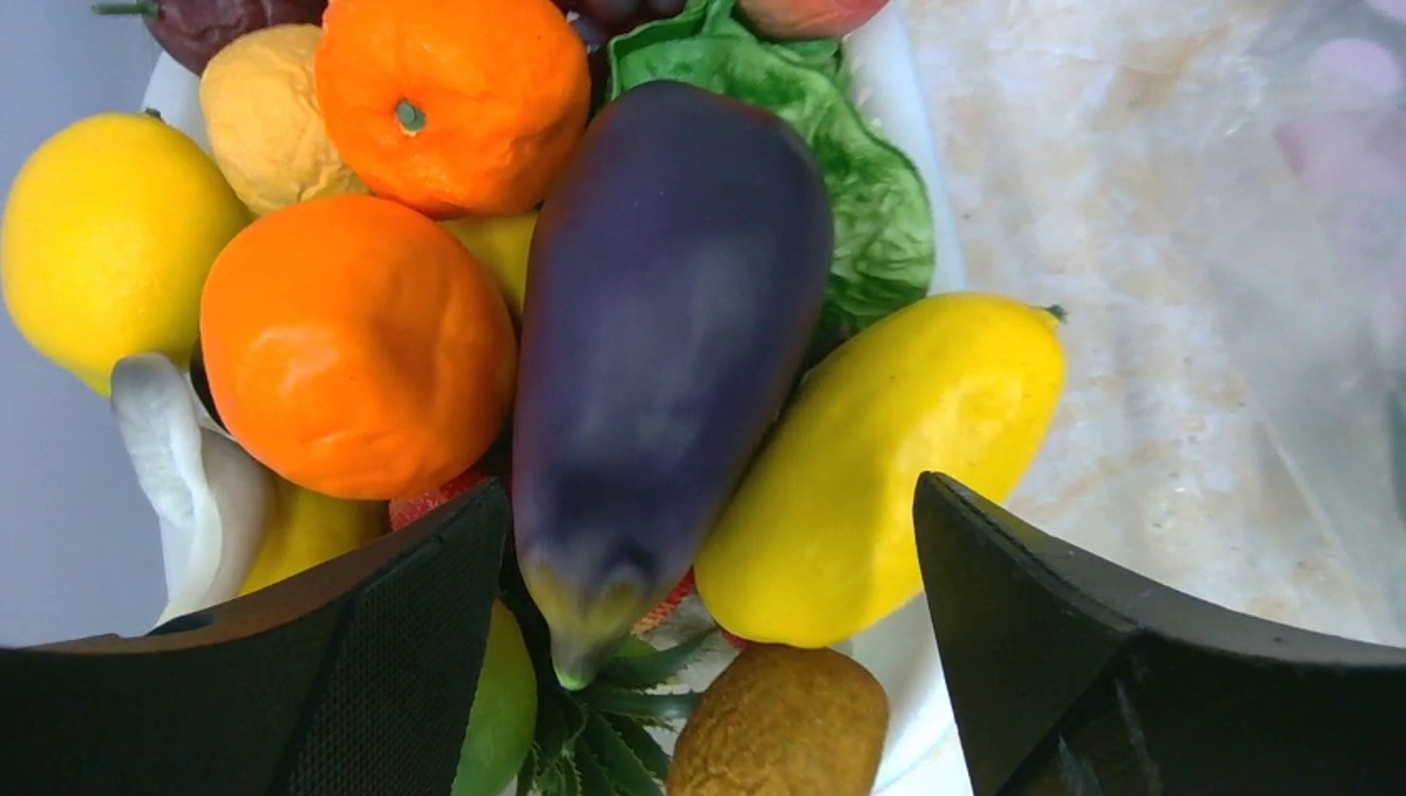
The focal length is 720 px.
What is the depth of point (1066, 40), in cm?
37.1
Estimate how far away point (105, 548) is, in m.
0.412
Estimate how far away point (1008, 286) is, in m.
0.365
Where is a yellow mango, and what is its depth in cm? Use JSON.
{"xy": [879, 465], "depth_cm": 17.3}
